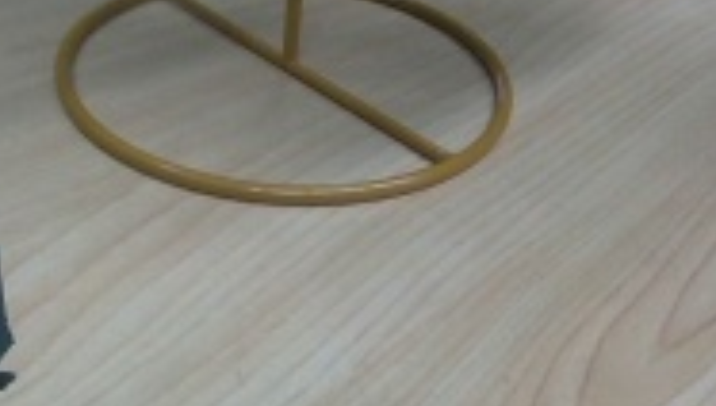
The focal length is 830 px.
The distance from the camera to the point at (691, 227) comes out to 25.0 centimeters.
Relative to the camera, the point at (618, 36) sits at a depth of 35.4 centimeters.
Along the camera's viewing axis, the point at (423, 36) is 33.1 centimeters out.
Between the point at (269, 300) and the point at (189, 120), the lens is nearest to the point at (269, 300).
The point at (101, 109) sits 26.1 centimeters from the camera.
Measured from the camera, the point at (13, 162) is 23.5 centimeters away.
